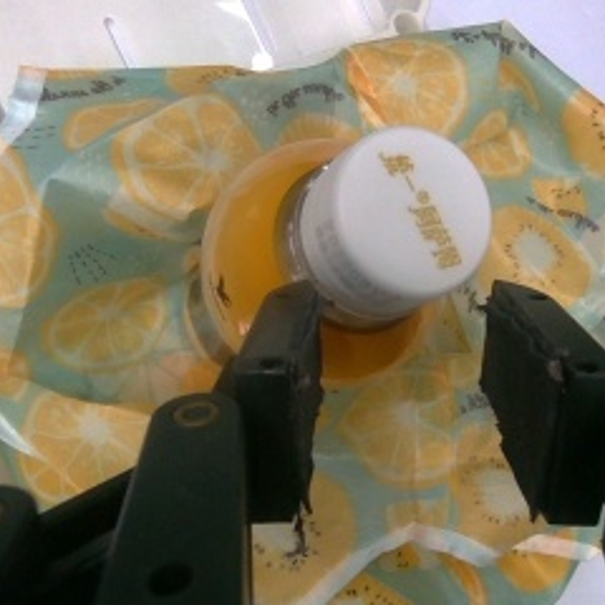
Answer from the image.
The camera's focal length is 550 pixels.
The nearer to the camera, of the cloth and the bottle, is the bottle.
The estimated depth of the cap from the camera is eight centimetres.
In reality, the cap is three centimetres wide.
